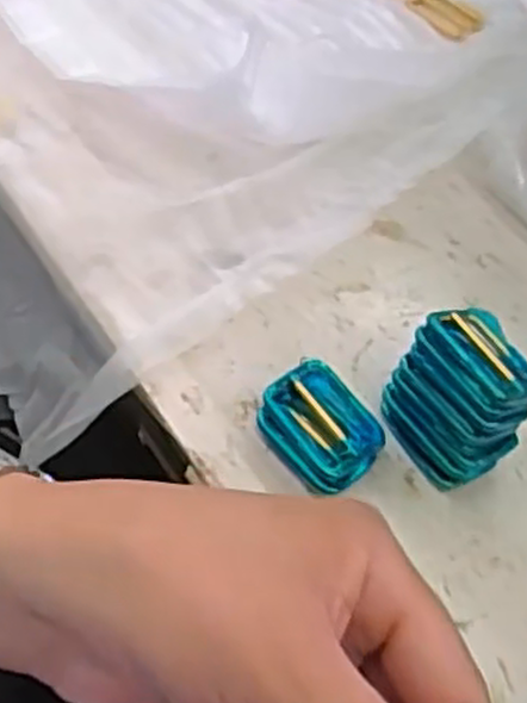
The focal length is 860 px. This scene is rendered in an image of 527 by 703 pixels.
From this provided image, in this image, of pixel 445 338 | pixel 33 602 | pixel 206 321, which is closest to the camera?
pixel 33 602

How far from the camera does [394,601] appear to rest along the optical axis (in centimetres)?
26.2

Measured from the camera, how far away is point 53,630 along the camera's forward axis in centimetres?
24.0

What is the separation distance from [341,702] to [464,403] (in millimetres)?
123

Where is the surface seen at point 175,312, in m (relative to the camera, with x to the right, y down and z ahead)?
(-0.039, -0.017, 0.379)

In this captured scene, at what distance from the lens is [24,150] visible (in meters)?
0.430

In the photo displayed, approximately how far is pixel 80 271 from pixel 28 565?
182 millimetres

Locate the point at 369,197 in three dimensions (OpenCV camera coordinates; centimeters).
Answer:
(5.0, -7.3, 40.8)

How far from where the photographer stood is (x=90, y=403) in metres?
0.372

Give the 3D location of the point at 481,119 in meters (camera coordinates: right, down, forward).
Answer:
(0.106, -0.113, 0.418)

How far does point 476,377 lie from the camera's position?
31.7cm

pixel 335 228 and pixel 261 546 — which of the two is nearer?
pixel 261 546

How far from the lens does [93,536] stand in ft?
0.779

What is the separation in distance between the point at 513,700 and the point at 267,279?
0.179 metres

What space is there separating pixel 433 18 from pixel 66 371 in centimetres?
30.5

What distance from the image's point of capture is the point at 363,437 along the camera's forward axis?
342mm

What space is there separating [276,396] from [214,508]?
0.327 ft

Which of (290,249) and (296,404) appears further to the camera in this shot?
(290,249)

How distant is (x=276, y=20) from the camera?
1.593ft

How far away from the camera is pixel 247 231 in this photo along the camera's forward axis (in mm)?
407

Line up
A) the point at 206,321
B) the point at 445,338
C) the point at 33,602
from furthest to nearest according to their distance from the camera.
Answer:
the point at 206,321, the point at 445,338, the point at 33,602

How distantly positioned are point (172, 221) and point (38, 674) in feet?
0.684
